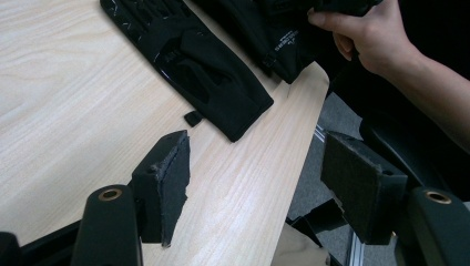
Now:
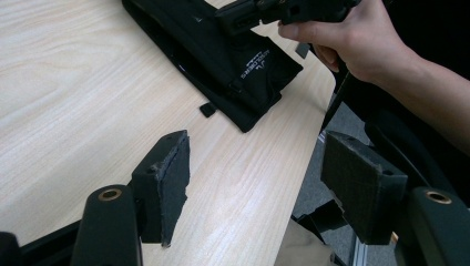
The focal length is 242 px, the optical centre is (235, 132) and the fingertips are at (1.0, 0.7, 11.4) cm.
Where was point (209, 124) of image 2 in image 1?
[194, 134]
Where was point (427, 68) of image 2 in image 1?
[426, 63]
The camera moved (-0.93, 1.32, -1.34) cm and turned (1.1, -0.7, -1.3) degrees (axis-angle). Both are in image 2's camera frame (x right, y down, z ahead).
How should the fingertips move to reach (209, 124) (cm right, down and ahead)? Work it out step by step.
Same point in image 1: (194, 134)
Lens distortion: small
Without the rotation = (194, 134) rotated by (-1.1, 0.7, 1.3) degrees = (197, 138)
Disparity in y = 138 - 124 = 14 px
Pixels from centre = 138 - 132 = 6 px
Depth = (focal length * move down - pixels from centre * move ahead) / disparity = (242 * 1.32 - 6 * (-1.34)) / 14 = (319.44 - (-8.04)) / 14 = 327.48 / 14 = 23.4 cm
Right of the camera = (x - centre x) * depth / focal length = (209 - 235) * 23.4 / 242 = -2.5 cm
Down from the camera = (y - centre y) * depth / focal length = (124 - 132) * 23.4 / 242 = -0.8 cm
Offset = (right, down, depth) - fingertips = (-2.5, -0.8, 23.4) - (1.0, 0.7, 11.4) = (-3.5, -1.5, 12.0) cm
Is that point where the fingertips would close? no
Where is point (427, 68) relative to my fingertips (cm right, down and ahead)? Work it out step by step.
Same point in image 1: (426, 63)
Lens distortion: small
Without the rotation = (426, 63) rotated by (-1.1, 0.7, 1.3) degrees = (431, 72)
Disparity in x = 431 - 427 = 4 px, too small to triangulate
Estimated depth ~ 23.8 cm
Right of the camera ~ 19.2 cm
Down from the camera ~ -6.5 cm
Offset = (right, down, depth) - fingertips = (19.2, -6.5, 23.8) - (1.0, 0.7, 11.4) = (18.2, -7.2, 12.4) cm
Is that point where the fingertips would close? no
